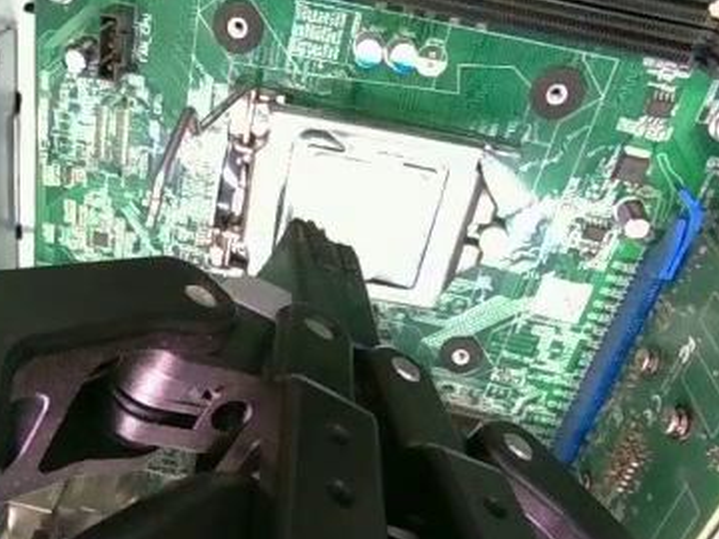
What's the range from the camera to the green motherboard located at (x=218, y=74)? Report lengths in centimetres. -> 19.3cm
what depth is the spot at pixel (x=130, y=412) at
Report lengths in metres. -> 0.107m
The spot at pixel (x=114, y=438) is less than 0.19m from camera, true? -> yes
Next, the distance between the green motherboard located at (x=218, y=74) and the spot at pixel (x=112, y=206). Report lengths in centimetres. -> 4.8cm
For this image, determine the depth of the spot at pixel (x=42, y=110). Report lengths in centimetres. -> 20.0cm
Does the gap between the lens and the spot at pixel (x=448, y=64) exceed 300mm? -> no
